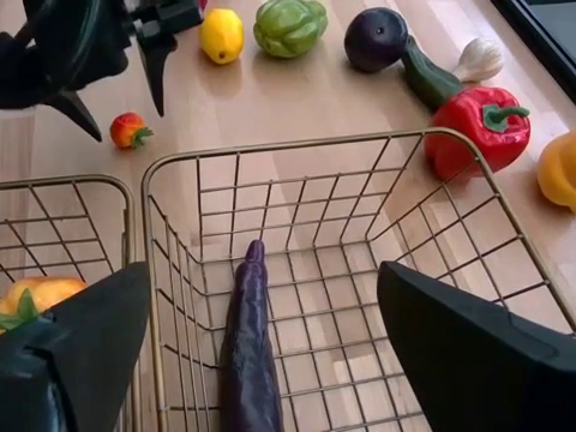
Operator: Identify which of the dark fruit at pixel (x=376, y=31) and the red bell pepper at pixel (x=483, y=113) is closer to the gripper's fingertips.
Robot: The red bell pepper.
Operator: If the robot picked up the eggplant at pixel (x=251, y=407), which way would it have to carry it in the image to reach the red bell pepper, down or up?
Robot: Up.
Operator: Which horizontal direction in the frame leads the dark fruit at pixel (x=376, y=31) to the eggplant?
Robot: Left.
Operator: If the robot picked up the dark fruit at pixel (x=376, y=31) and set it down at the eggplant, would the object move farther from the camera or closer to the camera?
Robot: Closer.
